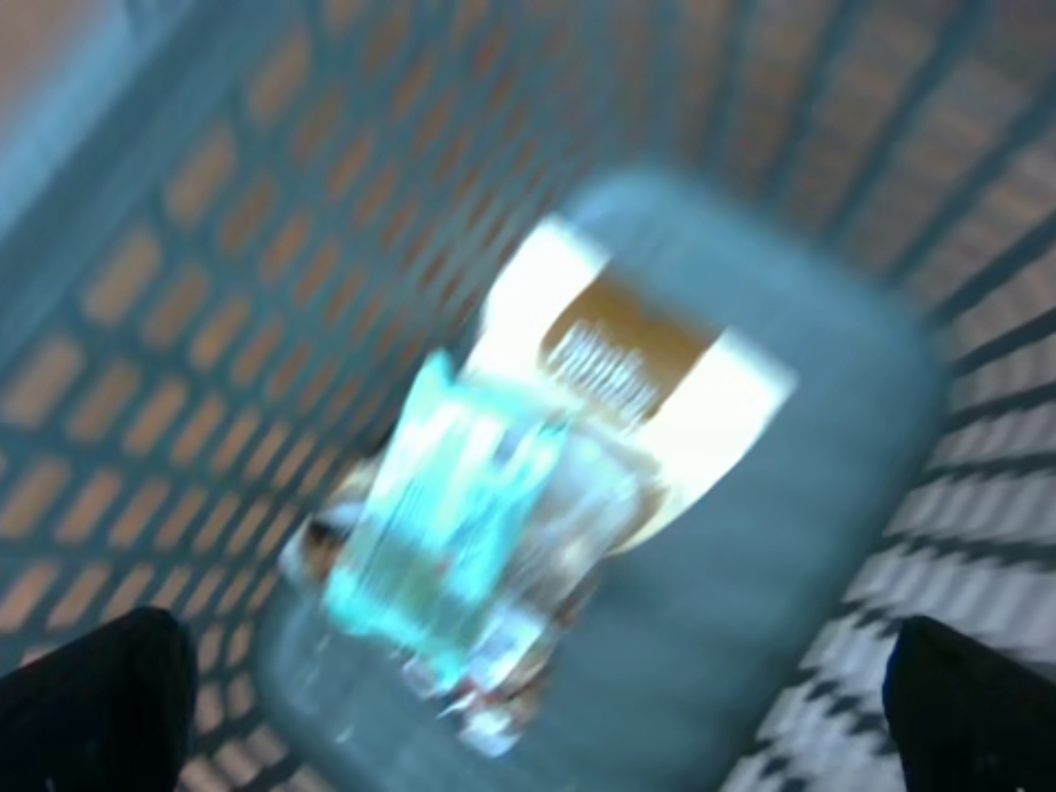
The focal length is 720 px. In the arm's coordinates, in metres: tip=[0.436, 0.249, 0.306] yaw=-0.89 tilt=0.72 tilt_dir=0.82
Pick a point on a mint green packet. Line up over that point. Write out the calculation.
Mint green packet: pixel (474, 452)
Going straight down, the gripper lands at: (595, 601)
Offset right in the picture: about -0.055 m
Offset up in the picture: about 0.068 m
Picture right, in the arm's axes = (cos(yaw), sin(yaw)) = (cos(-0.89), sin(-0.89)) = (0.629, -0.777)
Picture up, in the arm's axes = (-sin(yaw), cos(yaw)) = (0.777, 0.629)
Move = offset right * picture right + offset up * picture up = -0.055 * (0.629, -0.777) + 0.068 * (0.777, 0.629) = (0.018, 0.086) m
Target = tip + move = (0.436, 0.249) + (0.018, 0.086) = (0.454, 0.335) m
Length of the move = sqrt(0.018^2 + 0.086^2) = 0.088 m
Lined up to begin with (within 0.02 m)? 0.088 >= 0.02, so no
